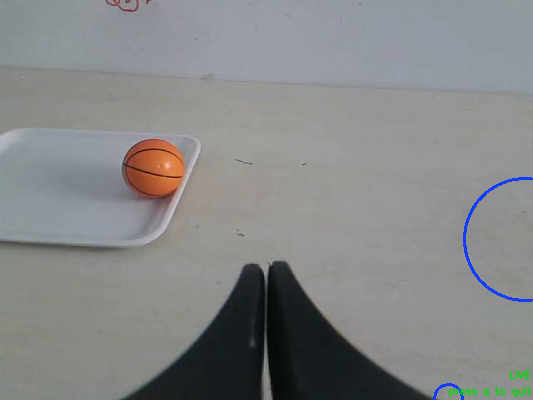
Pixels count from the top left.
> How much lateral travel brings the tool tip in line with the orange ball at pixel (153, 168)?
Left: 4.1 inches.
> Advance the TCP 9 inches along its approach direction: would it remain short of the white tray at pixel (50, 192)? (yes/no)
Yes.
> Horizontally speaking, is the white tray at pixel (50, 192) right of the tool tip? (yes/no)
No.
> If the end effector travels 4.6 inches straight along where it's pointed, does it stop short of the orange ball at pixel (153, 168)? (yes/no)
Yes.
